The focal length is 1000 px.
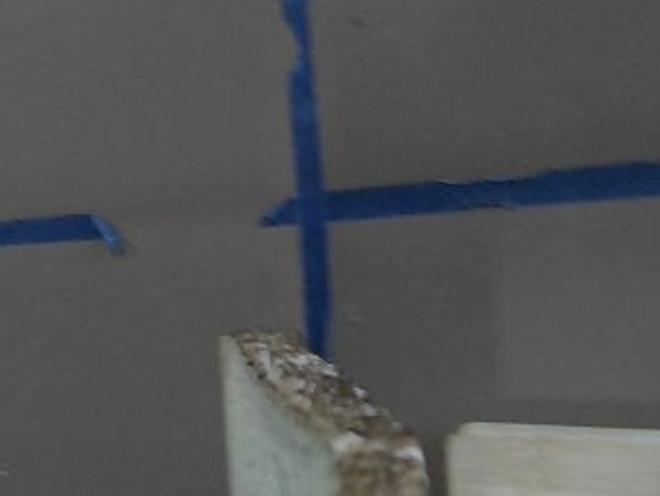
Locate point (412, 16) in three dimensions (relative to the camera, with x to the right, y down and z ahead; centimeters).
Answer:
(2.5, -7.2, 31.4)

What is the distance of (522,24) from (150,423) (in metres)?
0.19

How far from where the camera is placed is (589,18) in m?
0.29

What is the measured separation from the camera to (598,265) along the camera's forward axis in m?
0.29

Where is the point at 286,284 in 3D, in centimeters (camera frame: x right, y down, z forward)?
(-1.5, 1.2, 33.4)

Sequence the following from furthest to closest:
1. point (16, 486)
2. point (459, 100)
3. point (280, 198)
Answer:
point (16, 486)
point (280, 198)
point (459, 100)

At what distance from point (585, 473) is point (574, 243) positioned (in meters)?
0.07

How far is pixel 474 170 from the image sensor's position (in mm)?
307

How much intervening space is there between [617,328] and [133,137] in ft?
0.59

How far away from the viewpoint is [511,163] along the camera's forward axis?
30.2cm

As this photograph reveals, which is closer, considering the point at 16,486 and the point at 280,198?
the point at 280,198

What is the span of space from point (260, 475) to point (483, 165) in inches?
6.21

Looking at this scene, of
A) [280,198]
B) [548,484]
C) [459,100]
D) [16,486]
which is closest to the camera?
[548,484]

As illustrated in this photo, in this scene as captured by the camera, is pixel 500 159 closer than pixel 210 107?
Yes

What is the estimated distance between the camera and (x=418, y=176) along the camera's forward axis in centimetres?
31.4

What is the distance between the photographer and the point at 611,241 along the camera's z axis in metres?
0.29

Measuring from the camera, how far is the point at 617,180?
0.951ft

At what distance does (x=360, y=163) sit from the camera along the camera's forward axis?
0.32 meters

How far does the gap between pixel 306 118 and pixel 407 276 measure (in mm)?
62

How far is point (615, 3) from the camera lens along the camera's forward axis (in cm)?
28.9

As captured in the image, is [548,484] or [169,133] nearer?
[548,484]

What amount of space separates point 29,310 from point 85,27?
0.11 metres

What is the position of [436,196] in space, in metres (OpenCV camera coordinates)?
(0.032, -0.016, 0.312)
